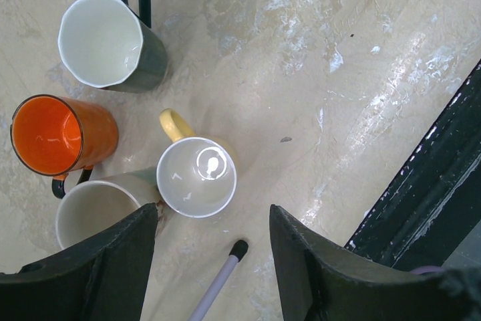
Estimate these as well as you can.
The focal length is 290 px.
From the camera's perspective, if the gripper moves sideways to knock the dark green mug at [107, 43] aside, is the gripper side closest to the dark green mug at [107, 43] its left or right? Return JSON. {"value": "left"}
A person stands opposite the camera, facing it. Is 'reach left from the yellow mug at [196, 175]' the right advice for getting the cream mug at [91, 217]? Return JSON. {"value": "no"}
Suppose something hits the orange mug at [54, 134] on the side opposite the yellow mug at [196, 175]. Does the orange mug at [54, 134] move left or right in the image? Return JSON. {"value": "right"}
